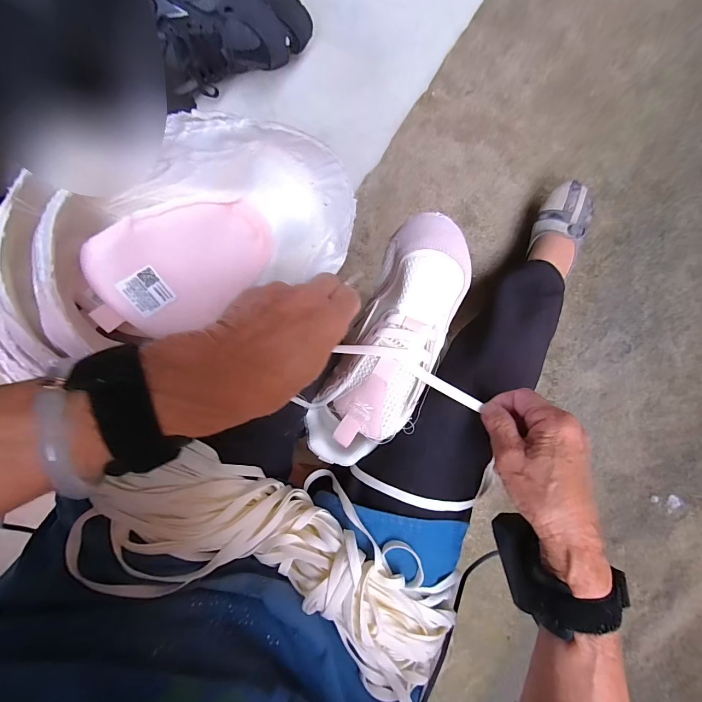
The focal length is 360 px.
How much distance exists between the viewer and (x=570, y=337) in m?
0.66

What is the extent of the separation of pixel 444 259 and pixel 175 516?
284mm

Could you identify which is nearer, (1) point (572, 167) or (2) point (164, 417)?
(2) point (164, 417)

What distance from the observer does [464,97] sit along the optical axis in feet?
2.07

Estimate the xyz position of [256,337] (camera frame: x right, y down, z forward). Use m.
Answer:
(-0.051, -0.007, 0.202)

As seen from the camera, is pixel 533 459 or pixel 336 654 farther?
pixel 336 654

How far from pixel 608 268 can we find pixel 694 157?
0.26 metres

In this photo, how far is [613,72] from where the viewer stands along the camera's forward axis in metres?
0.64

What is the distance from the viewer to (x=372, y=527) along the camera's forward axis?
0.29 metres

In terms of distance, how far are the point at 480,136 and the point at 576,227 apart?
23.5cm

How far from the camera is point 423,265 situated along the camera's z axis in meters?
0.27

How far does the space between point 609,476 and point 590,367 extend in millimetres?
233

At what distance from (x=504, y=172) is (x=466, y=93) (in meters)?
0.14

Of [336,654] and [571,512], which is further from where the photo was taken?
[336,654]

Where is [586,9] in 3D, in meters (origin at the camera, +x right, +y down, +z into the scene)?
(0.415, -0.592, 0.636)

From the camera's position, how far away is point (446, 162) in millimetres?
632

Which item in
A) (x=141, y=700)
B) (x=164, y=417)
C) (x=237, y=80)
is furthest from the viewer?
(x=237, y=80)

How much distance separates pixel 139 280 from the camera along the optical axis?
244mm

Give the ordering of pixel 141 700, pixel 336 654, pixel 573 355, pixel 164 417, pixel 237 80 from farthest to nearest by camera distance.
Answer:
pixel 573 355 → pixel 237 80 → pixel 336 654 → pixel 141 700 → pixel 164 417

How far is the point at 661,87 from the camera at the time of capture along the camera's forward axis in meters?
0.64

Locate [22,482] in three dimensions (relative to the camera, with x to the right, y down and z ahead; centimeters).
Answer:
(-13.5, 5.5, 15.4)

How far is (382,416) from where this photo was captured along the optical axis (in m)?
0.29

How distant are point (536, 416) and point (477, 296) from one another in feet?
1.49
